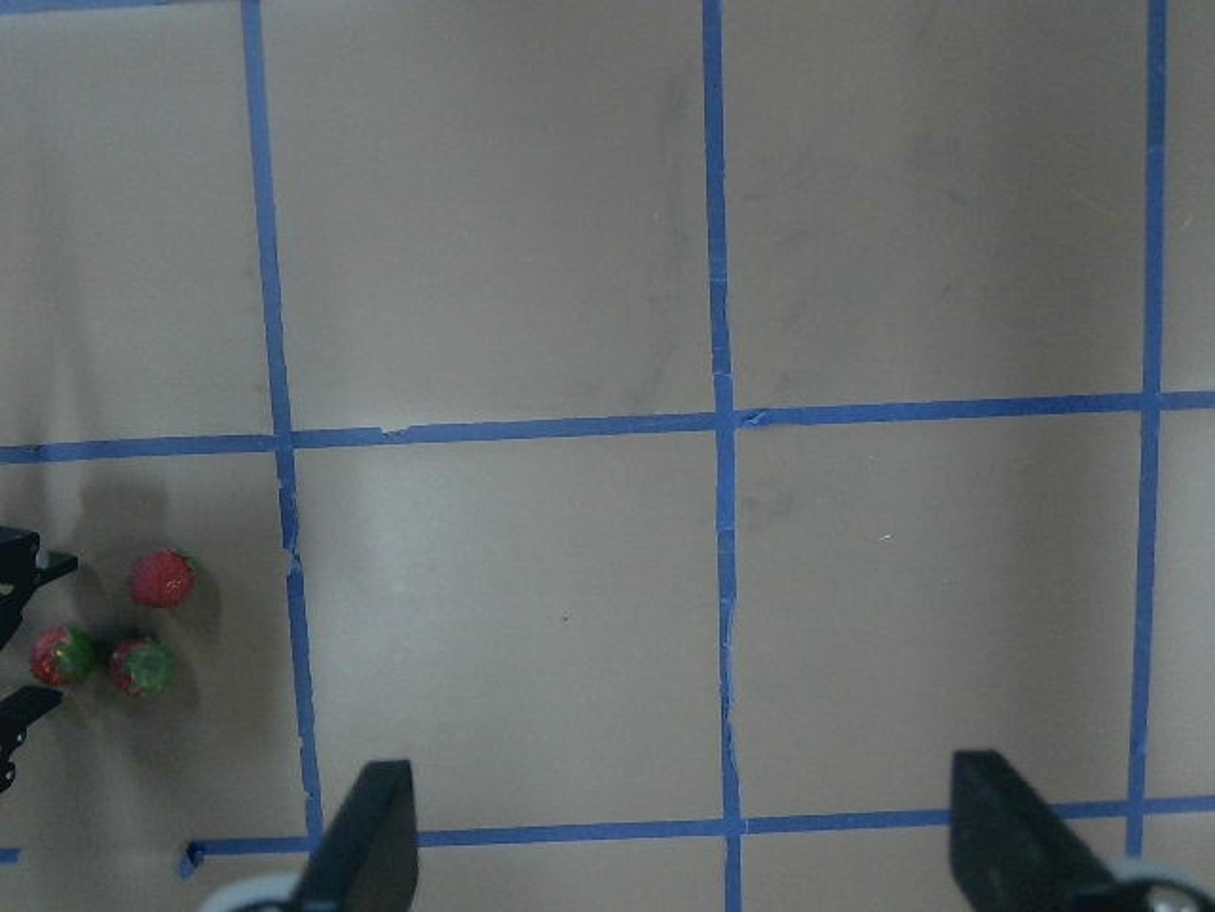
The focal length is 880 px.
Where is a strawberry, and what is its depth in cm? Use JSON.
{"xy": [162, 574], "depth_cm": 46.4}
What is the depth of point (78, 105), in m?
0.467
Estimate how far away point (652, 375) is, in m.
0.483
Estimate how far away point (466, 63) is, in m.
0.465
